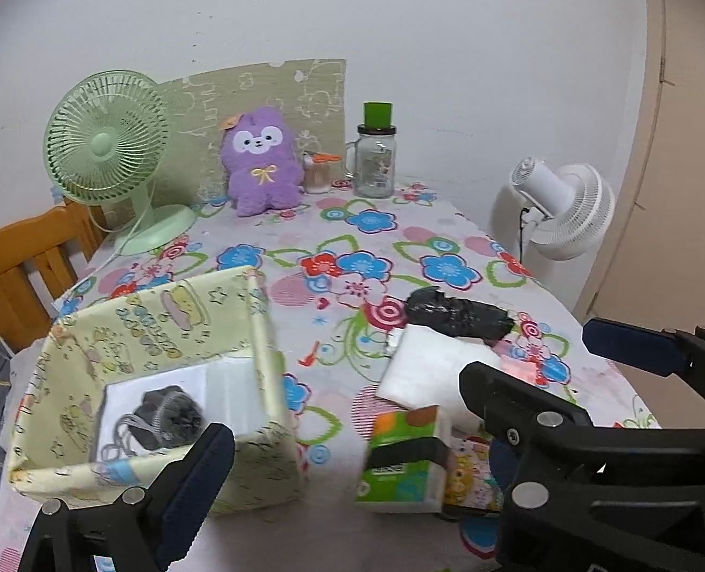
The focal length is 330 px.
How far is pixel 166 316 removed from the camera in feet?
0.797

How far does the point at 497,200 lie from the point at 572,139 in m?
0.358

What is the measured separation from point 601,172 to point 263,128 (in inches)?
44.08

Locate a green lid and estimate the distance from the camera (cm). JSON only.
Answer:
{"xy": [377, 115], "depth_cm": 54.4}

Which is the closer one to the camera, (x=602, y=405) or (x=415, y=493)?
(x=415, y=493)

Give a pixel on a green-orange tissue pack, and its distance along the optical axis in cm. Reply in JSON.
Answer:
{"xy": [405, 460], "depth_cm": 18.4}

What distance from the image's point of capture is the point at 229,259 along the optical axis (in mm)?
454

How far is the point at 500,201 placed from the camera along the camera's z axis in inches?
34.94

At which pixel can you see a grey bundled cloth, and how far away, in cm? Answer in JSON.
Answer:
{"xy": [168, 411], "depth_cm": 20.0}

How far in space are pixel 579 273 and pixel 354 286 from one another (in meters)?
1.230

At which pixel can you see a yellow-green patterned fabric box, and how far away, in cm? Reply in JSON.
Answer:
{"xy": [259, 336], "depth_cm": 19.0}

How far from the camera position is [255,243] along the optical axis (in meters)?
0.490

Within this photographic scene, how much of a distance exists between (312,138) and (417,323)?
51.5 centimetres

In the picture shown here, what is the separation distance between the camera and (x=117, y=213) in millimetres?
600

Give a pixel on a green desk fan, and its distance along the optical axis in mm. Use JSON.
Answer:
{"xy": [109, 148], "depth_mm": 348}

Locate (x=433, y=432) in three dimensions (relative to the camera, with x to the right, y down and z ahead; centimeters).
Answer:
(5.2, 9.3, 19.4)

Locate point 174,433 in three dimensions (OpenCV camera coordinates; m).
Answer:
(-0.130, 0.101, 0.196)

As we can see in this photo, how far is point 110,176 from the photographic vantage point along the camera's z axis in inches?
14.80

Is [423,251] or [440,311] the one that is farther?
[423,251]

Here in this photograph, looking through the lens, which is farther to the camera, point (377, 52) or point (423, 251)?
point (377, 52)

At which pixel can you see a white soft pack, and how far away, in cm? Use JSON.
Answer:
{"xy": [426, 368], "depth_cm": 25.4}

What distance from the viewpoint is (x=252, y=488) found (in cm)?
16.0

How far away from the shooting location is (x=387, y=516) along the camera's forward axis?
183 mm
